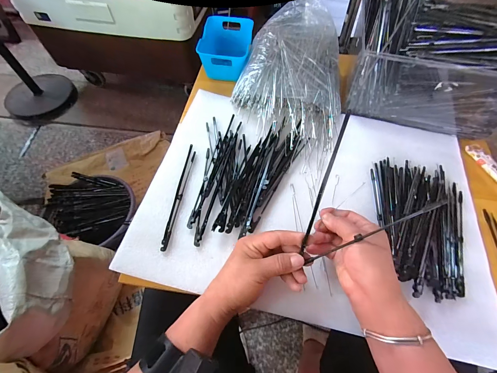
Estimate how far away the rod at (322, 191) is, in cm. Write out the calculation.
Edges: (348, 110), (300, 253)
Real size ≈ 16.7 cm
Size in the image = sqrt((348 - 300)^2 + (253 - 110)^2) = 151 px
Focal length ≈ 250 px
Depth = focal length * real size / size in the image = 250 * 16.7 / 151 = 27.6 cm
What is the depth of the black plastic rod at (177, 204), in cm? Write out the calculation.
Edges: (192, 146), (160, 250)
Real size ≈ 17.5 cm
Size in the image = sqrt((192 - 160)^2 + (250 - 146)^2) = 109 px
Depth = focal length * real size / size in the image = 250 * 17.5 / 109 = 40.1 cm
